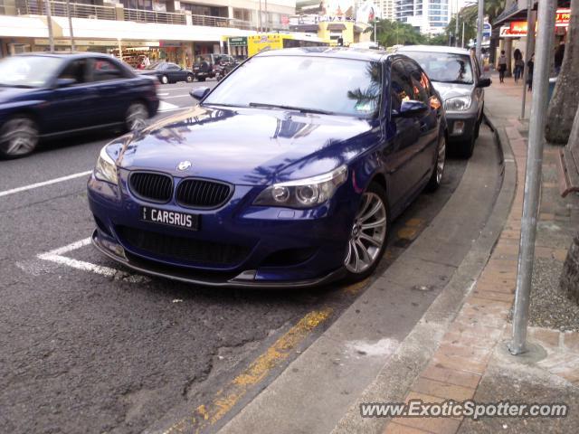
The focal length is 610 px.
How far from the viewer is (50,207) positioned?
616 cm

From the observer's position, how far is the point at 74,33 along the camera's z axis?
4394cm

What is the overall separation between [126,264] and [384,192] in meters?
1.96

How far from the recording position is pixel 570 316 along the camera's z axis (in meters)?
3.63

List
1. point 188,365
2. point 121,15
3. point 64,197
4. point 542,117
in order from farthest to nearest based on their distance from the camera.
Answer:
point 121,15 > point 64,197 > point 188,365 > point 542,117

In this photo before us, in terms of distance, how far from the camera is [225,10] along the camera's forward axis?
65.4 meters

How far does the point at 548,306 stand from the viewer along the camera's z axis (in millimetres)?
3779

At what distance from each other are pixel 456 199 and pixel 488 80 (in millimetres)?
3996

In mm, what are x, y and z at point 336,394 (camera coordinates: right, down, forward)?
(239, 896, 3074)

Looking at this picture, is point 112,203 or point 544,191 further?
point 544,191

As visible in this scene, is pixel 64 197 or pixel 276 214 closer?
pixel 276 214

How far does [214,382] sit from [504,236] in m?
3.11

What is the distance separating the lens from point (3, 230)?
17.7 ft

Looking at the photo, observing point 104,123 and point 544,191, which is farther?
point 104,123

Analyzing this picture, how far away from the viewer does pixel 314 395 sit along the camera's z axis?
3.05 m

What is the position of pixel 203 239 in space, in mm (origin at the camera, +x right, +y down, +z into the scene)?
(-540, 139, 3814)

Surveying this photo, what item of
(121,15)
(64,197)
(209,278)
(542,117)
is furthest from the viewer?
(121,15)

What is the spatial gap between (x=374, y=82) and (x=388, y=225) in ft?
4.37

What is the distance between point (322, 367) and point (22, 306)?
203 cm

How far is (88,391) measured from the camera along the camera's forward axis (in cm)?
307

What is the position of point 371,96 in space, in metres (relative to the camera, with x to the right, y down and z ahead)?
(0.69, -1.01, 5.12)

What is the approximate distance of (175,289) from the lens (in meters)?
4.25

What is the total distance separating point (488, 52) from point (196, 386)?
69801 mm
